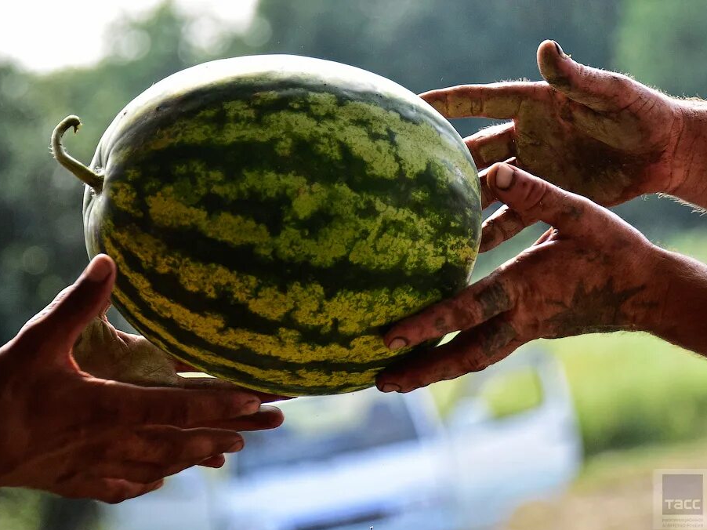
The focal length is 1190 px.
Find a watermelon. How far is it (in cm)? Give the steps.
Location: (278, 219)
Edge pixels: (84, 203), (479, 231)
Apparent span = √((479 − 84)² + (231 − 203)²) = 396 px
Physical span ≈ 25.5 cm
Depth = focal length × physical span ÷ apparent span = 1190 × 25.5 ÷ 396 = 76.6 cm
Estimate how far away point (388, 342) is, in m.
0.778
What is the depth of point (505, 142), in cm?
99.9
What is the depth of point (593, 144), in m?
0.983
